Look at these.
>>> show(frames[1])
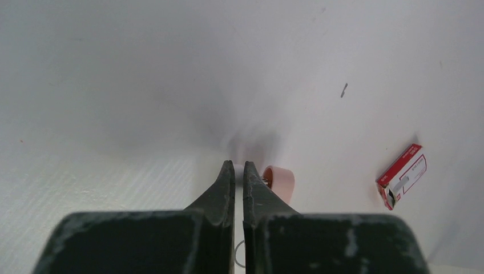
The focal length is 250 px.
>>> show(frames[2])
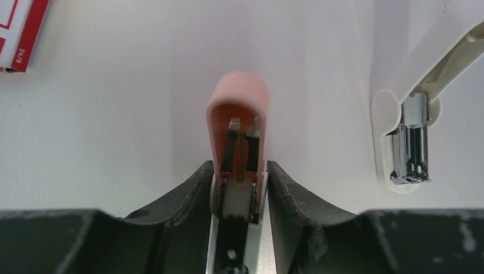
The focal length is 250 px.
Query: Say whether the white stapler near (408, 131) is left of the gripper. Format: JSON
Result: {"answer": false}
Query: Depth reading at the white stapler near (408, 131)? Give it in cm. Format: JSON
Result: {"answer_cm": 14.1}
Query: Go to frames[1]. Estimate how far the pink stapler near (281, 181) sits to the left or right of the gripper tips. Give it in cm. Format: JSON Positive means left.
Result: {"left_cm": -2.6}
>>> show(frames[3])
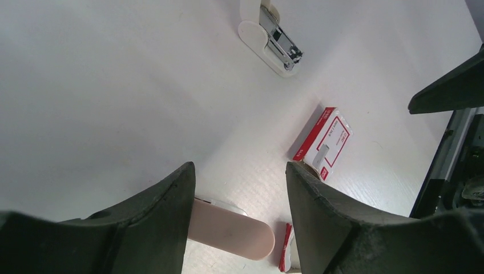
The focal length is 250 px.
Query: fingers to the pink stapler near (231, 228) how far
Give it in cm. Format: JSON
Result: {"answer_cm": 3.5}
